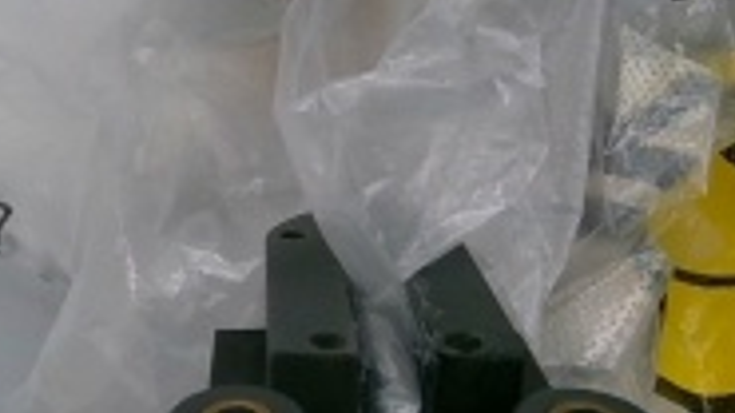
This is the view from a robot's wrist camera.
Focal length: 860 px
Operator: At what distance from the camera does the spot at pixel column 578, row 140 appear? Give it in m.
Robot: 0.107 meters
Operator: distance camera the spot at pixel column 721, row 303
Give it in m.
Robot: 0.155 meters
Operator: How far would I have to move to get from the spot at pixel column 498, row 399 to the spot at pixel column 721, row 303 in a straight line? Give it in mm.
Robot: 87 millimeters
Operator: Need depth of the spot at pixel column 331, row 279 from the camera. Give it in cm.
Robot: 9.2 centimeters
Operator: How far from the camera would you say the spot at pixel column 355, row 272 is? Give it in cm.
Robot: 9.6 centimeters
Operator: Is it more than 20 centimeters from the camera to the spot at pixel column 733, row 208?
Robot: no
